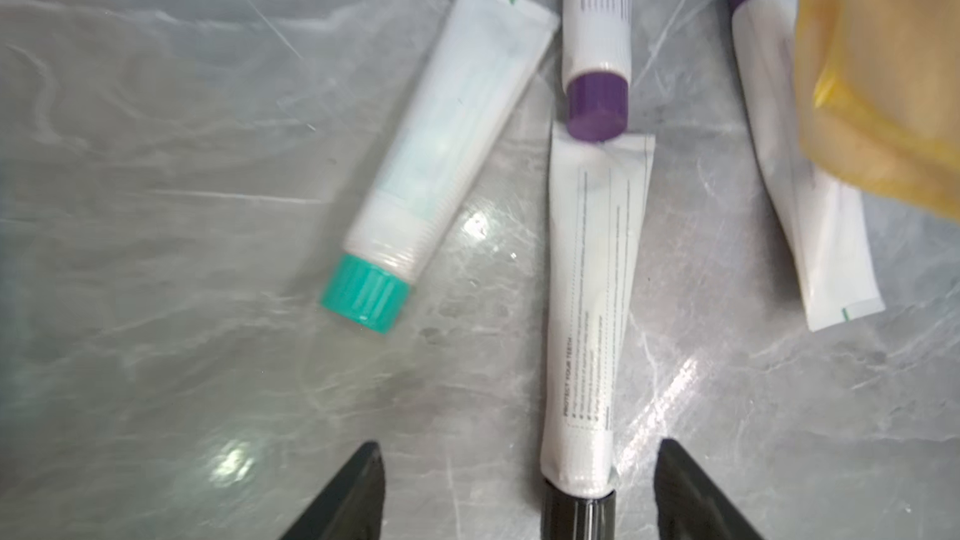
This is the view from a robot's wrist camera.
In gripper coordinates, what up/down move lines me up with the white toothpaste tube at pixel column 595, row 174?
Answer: The TCP, moving up or down in the tool frame to center on the white toothpaste tube at pixel column 595, row 174, needs to go 2.2 cm up.
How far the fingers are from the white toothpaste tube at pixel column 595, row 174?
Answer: Around 12.5 cm to the white toothpaste tube at pixel column 595, row 174.
